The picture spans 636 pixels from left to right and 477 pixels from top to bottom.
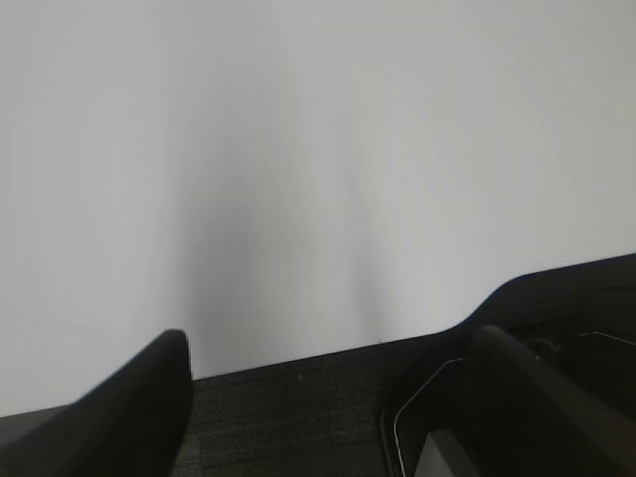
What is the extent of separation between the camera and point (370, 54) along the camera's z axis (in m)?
0.324

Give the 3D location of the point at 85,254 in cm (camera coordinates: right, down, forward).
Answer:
(-15.0, 2.1, 31.7)

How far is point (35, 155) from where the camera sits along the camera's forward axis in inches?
13.13

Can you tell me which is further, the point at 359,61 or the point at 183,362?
the point at 359,61

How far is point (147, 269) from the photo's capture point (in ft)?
1.023

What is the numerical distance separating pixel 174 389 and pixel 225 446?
997 millimetres

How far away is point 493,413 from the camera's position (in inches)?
4.14

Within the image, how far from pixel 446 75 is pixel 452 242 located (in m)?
0.109

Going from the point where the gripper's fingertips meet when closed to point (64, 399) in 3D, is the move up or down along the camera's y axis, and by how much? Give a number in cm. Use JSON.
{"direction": "down", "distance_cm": 7.3}

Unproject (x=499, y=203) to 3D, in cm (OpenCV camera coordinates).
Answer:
(11.0, -1.2, 29.8)

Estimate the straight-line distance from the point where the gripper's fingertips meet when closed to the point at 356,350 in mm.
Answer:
182

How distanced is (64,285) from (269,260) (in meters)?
0.133

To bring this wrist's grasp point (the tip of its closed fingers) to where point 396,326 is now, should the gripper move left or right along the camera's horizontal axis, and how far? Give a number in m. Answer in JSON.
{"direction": "right", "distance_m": 0.043}

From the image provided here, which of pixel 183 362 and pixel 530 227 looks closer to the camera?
pixel 183 362

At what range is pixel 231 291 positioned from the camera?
30.4cm

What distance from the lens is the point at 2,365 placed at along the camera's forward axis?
309mm

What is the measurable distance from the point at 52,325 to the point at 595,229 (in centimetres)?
33.7

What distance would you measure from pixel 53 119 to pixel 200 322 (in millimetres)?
174

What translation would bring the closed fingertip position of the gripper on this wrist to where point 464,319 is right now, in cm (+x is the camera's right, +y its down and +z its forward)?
(8.3, 2.1, 16.7)

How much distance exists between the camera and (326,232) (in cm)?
30.5

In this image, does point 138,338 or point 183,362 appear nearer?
point 183,362

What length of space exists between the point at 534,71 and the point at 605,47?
1.84 inches

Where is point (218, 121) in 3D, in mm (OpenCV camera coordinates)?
(-67, -67, 326)

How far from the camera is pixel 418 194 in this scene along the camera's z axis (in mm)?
304

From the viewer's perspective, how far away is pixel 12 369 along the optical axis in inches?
12.13
